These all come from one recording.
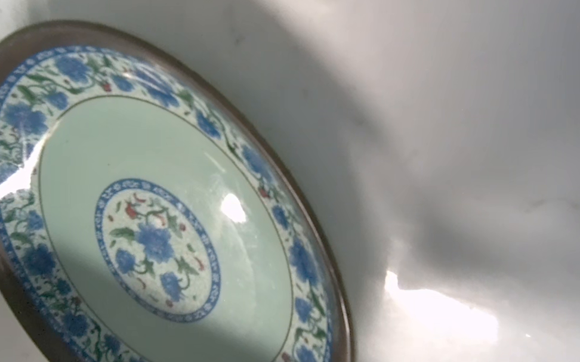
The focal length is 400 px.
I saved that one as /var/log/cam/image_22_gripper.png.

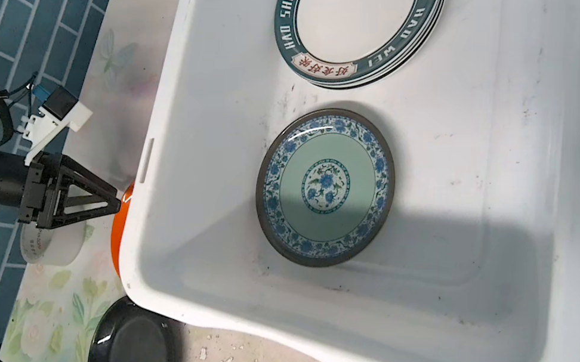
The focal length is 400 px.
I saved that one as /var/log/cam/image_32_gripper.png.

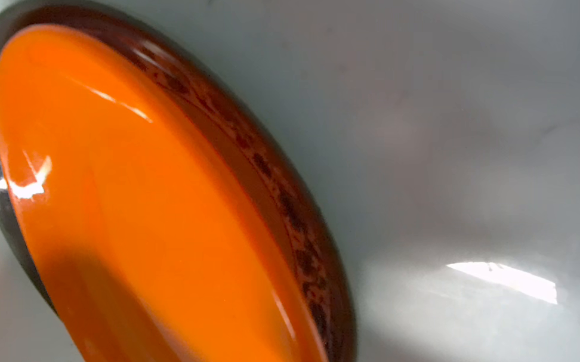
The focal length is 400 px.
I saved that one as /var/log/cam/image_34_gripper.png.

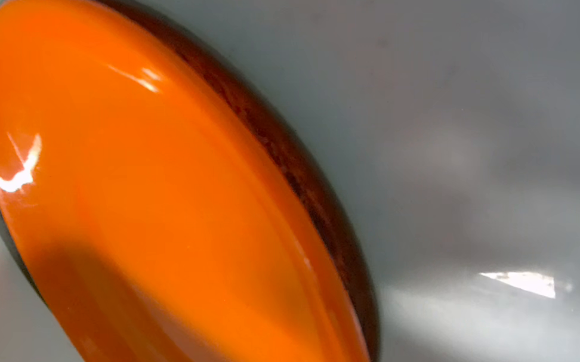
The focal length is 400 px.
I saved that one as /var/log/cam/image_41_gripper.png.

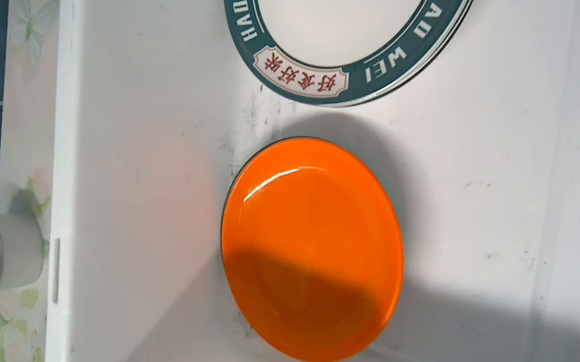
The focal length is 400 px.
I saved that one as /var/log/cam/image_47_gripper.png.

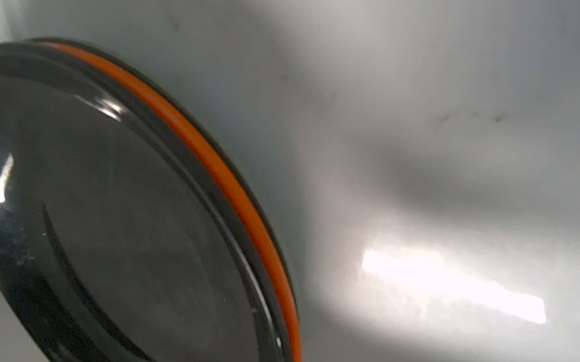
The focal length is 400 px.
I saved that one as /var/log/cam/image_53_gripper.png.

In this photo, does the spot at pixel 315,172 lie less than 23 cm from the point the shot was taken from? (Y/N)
Y.
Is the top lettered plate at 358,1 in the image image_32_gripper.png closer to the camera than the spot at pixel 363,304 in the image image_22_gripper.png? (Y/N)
N.
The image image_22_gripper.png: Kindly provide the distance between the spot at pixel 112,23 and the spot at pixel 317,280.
Around 8.8 cm.
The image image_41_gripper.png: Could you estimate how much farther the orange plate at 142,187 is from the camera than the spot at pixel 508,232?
Around 3.2 cm.
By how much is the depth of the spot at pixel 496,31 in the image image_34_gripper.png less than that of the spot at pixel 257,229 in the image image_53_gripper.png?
2.7 cm.
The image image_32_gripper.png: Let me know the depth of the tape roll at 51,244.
Around 57.8 cm.
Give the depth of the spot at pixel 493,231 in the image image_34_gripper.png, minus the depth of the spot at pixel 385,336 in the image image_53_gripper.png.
-3.8 cm.
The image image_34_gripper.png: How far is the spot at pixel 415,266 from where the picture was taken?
Around 10.4 cm.
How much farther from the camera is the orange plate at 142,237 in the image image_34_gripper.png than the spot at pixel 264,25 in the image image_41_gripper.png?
4.6 cm.
